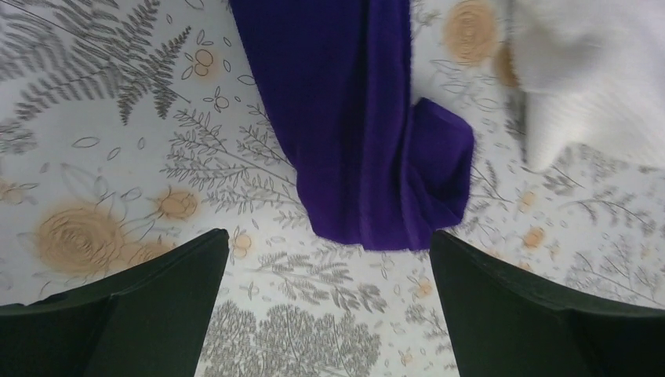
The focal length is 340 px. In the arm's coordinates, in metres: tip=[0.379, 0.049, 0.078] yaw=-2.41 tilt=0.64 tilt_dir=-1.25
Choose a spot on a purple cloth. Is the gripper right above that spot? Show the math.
Purple cloth: pixel (377, 152)
Going straight down, the gripper lands at: (305, 203)
Gap right in the picture ≈ 0.035 m
Gap up in the picture ≈ 0.030 m
Picture right, in the arm's axes = (cos(yaw), sin(yaw)) = (cos(-2.41), sin(-2.41)) = (-0.744, -0.668)
Picture up, in the arm's axes = (-sin(yaw), cos(yaw)) = (0.668, -0.744)
Move = gap right * picture right + gap up * picture up = 0.035 * (-0.744, -0.668) + 0.030 * (0.668, -0.744) = (-0.006, -0.046) m
Target = tip + move = (0.379, 0.049) + (-0.006, -0.046) = (0.373, 0.003) m
Length of the move = sqrt((-0.006)^2 + (-0.046)^2) = 0.046 m
Lined up (within 0.02 m)? 0.046 >= 0.02, so no
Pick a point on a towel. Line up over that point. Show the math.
Towel: pixel (587, 43)
Going straight down, the gripper lands at: (305, 203)
Gap right in the picture ≈ 0.148 m
Gap up in the picture ≈ 0.087 m
Picture right, in the arm's axes = (cos(yaw), sin(yaw)) = (cos(-2.41), sin(-2.41)) = (-0.744, -0.668)
Picture up, in the arm's axes = (-sin(yaw), cos(yaw)) = (0.668, -0.744)
Move = gap right * picture right + gap up * picture up = 0.148 * (-0.744, -0.668) + 0.087 * (0.668, -0.744) = (-0.052, -0.164) m
Target = tip + move = (0.379, 0.049) + (-0.052, -0.164) = (0.327, -0.115) m
Length of the move = sqrt((-0.052)^2 + (-0.164)^2) = 0.172 m
Lined up before moving (within 0.02 m)? 0.172 >= 0.02, so no
